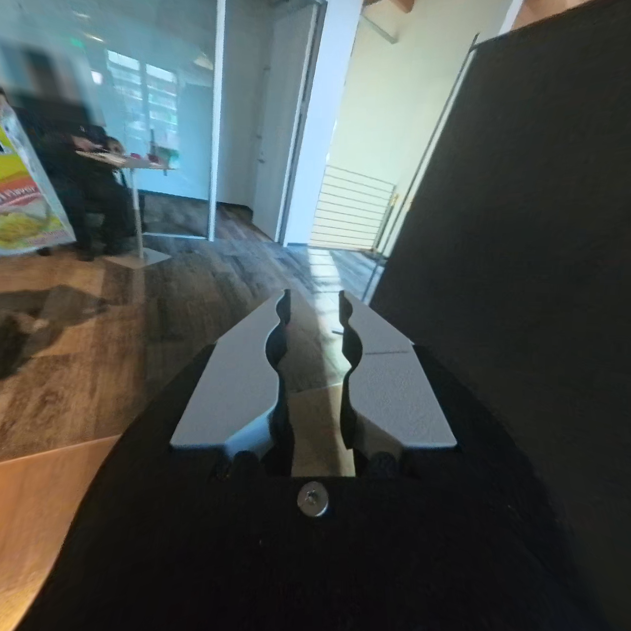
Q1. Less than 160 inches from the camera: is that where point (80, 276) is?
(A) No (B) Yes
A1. (B)

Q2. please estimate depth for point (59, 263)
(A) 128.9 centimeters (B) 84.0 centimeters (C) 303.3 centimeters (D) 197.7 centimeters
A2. (D)

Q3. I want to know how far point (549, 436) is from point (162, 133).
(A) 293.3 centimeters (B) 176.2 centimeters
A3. (A)

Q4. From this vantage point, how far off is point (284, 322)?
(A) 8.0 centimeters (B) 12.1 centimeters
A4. (B)

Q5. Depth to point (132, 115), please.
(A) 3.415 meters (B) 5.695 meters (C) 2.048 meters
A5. (A)

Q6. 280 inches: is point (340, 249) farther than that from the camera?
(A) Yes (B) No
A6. (B)

